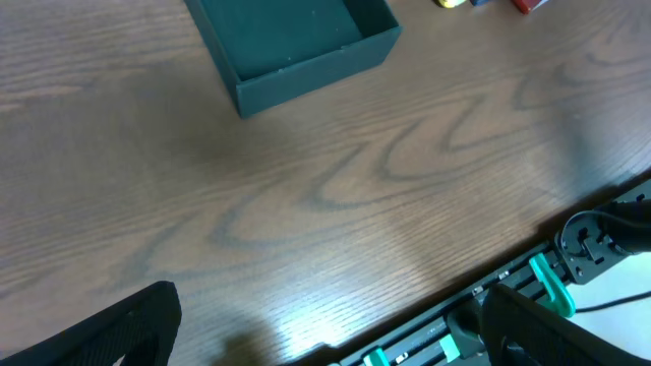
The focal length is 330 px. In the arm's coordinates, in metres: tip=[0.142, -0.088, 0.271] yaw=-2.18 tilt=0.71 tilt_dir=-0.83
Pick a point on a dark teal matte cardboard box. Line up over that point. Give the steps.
Dark teal matte cardboard box: pixel (288, 45)
Going straight down, the gripper lands at: (278, 272)
Gap right in the image: about 0.000 m
Gap up in the image: about 0.284 m
Image right, in the arm's axes = (cos(yaw), sin(yaw)) = (cos(-2.18), sin(-2.18)) = (-0.572, -0.820)
Image up, in the arm's axes = (-sin(yaw), cos(yaw)) = (0.820, -0.572)
Move = gap right * image right + gap up * image up = 0.000 * (-0.572, -0.820) + 0.284 * (0.820, -0.572) = (0.233, -0.162) m
Target = tip + move = (0.142, -0.088) + (0.233, -0.162) = (0.375, -0.250) m
Length of the move = sqrt(0.233^2 + (-0.162)^2) = 0.284 m
Already lined up (within 0.02 m)? 0.284 >= 0.02, so no
